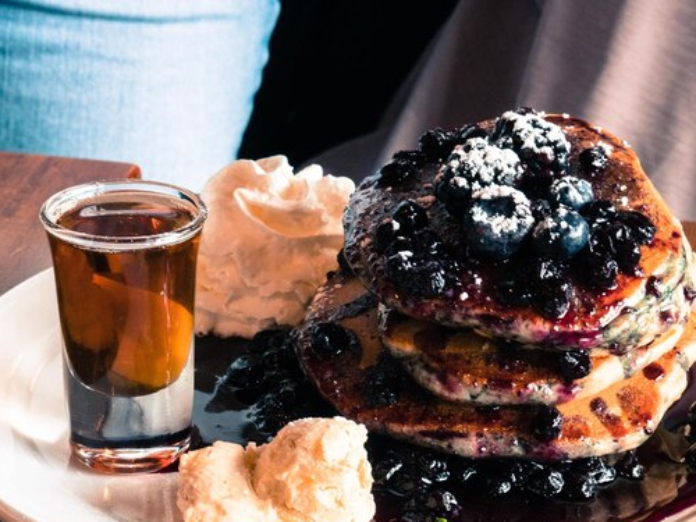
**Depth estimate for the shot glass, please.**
The camera is 50.2 cm from the shot glass.

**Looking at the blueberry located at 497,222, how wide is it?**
Best guess: 2.0 cm.

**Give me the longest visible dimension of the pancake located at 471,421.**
That's around 10.5 cm.

